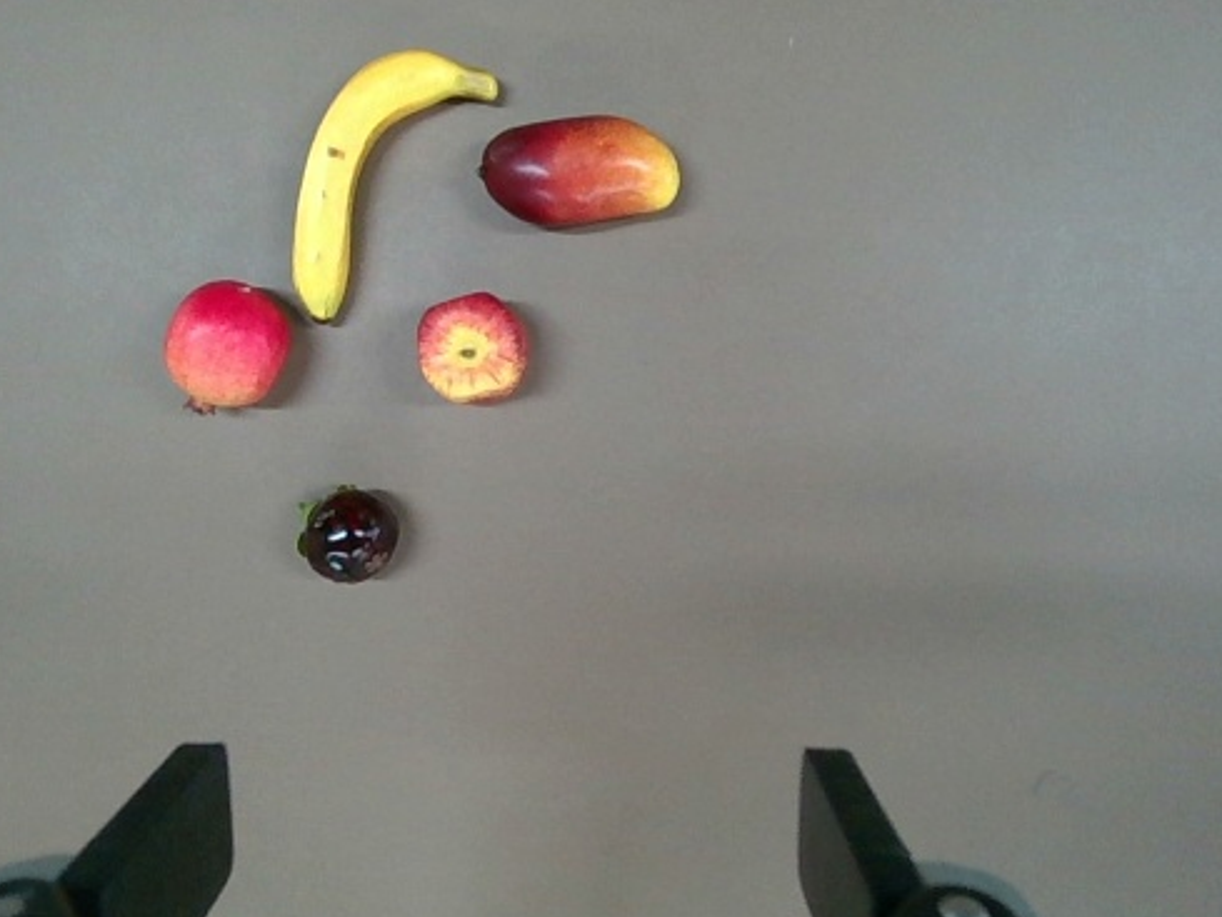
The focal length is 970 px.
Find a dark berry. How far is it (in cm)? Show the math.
Pixel: (353, 528)
Edge pixels: (302, 528), (396, 542)
Apparent span = √((396 − 302)² + (542 − 528)²) = 95 px
Real span ≈ 6.0 cm
Depth = focal length × real span / apparent span = 970 × 6.0 / 95 = 61.3 cm
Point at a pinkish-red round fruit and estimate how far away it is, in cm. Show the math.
Pixel: (226, 348)
Edge pixels: (195, 407), (254, 289)
Apparent span = √((254 − 195)² + (407 − 289)²) = 132 px
Real span ≈ 8.3 cm
Depth = focal length × real span / apparent span = 970 × 8.3 / 132 = 61.0 cm
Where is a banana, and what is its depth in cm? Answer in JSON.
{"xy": [393, 86], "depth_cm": 60.7}
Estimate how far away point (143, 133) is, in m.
0.64
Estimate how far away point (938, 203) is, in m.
0.63
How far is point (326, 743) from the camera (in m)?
0.68
